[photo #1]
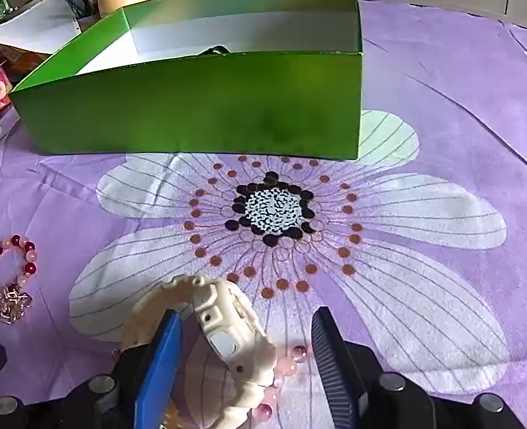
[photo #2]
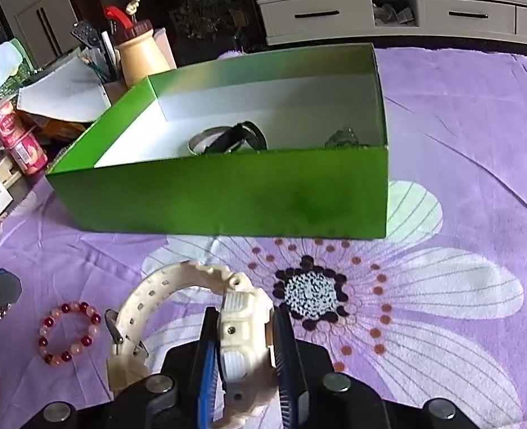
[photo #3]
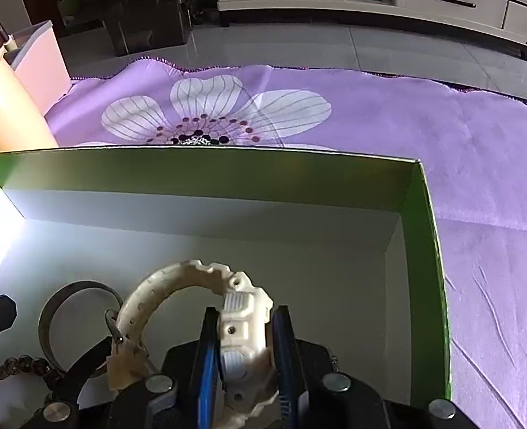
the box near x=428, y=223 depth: 12.2cm
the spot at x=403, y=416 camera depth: 6.8cm
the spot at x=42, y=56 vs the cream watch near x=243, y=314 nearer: The cream watch near x=243, y=314
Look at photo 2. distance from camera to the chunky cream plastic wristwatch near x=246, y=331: 9.8cm
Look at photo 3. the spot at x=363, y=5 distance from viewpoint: 136.9cm
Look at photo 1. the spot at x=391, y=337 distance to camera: 13.9cm
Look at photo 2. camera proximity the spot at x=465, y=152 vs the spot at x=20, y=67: The spot at x=465, y=152
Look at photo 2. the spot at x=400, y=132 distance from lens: 31.6cm
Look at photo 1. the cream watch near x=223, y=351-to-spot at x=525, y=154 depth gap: 9.5cm
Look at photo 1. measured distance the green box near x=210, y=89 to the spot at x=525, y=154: 23.2cm
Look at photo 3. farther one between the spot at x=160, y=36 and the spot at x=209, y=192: The spot at x=160, y=36
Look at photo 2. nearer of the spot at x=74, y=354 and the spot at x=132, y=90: The spot at x=74, y=354
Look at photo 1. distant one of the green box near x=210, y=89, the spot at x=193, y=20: The spot at x=193, y=20
